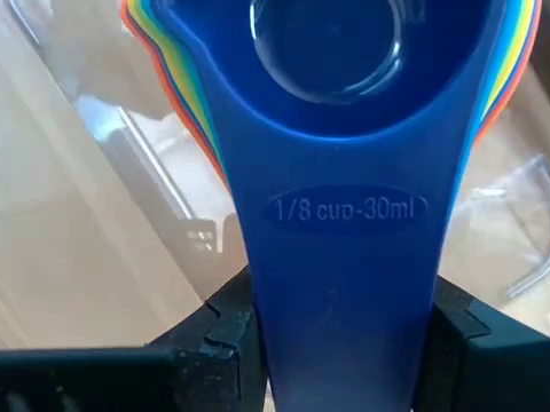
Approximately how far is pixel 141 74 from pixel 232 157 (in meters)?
0.108

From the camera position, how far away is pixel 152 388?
3.5cm

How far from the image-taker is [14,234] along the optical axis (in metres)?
0.153

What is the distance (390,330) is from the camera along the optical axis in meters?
0.072

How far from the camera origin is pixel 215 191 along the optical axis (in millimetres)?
152

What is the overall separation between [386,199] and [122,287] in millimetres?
127

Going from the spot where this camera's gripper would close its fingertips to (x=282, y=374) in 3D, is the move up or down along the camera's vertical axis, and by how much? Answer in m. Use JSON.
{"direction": "down", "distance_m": 0.017}

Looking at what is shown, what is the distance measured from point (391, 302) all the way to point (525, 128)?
0.126 meters

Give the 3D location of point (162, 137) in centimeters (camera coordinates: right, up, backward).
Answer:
(-4.5, 2.7, -15.1)

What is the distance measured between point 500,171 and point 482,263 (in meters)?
0.040

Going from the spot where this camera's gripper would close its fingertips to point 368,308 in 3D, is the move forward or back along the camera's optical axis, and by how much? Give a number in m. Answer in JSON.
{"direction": "back", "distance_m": 0.039}

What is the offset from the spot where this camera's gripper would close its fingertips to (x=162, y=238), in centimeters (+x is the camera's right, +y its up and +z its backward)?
(-6.2, 0.5, -4.4)

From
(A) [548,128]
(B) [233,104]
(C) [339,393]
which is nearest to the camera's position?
(B) [233,104]

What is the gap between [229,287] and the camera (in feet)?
0.265

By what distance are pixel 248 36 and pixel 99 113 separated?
111 mm

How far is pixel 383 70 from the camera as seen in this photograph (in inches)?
2.49

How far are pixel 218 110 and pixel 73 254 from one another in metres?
0.122

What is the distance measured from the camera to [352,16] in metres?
0.061

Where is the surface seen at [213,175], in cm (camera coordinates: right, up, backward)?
(-2.5, 1.2, -15.2)

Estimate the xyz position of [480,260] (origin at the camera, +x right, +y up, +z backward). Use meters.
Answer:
(0.086, -0.023, -0.151)

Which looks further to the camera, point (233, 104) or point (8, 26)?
point (8, 26)

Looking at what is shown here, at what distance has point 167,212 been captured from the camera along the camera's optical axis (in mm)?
152

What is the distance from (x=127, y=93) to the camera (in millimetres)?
151

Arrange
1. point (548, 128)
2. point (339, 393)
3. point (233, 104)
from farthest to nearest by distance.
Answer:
point (548, 128)
point (339, 393)
point (233, 104)

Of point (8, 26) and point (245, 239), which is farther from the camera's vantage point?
point (8, 26)

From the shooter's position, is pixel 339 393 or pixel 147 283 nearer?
pixel 339 393

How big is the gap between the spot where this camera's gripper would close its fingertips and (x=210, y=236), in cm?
6.1
